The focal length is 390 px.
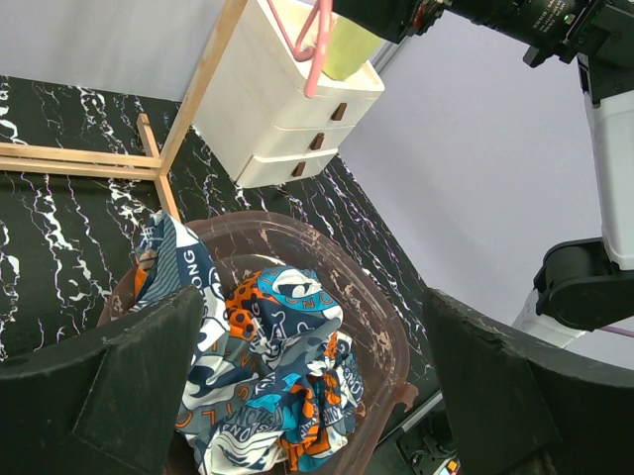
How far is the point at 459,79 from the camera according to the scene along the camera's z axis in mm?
878

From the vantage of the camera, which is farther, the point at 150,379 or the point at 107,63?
the point at 107,63

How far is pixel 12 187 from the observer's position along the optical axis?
0.499 meters

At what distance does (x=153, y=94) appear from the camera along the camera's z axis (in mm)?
757

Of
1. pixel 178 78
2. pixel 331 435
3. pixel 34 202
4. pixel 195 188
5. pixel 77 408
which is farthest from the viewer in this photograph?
pixel 178 78

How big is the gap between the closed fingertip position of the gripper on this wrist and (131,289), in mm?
311

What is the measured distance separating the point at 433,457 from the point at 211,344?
43.5 cm

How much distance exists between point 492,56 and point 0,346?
38.16 inches

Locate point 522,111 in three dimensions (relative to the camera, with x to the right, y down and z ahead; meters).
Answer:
(0.427, -0.272, 0.799)

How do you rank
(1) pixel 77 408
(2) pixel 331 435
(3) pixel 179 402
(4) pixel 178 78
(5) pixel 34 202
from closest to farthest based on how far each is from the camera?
1. (1) pixel 77 408
2. (3) pixel 179 402
3. (2) pixel 331 435
4. (5) pixel 34 202
5. (4) pixel 178 78

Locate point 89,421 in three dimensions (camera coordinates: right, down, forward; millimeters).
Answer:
(-44, 35, 74)

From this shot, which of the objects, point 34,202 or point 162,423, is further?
point 34,202

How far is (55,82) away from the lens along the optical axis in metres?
0.641

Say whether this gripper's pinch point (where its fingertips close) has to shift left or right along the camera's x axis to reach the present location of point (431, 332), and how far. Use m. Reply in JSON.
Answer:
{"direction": "right", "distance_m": 0.043}

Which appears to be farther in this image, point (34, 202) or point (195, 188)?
point (195, 188)

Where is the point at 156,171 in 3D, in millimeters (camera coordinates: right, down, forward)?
(-264, -113, 625)

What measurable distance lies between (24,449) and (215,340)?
1.280 feet

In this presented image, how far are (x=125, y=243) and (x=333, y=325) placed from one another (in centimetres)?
31.5

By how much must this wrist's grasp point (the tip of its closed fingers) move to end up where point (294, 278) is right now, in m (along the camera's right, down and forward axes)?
(-0.034, 0.038, 0.438)

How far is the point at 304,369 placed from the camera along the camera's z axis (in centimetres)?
40.9

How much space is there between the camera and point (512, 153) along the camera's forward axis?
2.697 feet

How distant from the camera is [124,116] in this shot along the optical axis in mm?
687

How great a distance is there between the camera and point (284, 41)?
0.603 metres

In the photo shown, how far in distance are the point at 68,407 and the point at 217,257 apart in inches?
20.35

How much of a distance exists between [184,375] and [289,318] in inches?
15.23

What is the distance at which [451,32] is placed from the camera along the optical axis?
87.6 cm

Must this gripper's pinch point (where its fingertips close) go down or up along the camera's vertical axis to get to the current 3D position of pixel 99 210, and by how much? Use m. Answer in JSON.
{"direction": "up", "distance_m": 0.064}
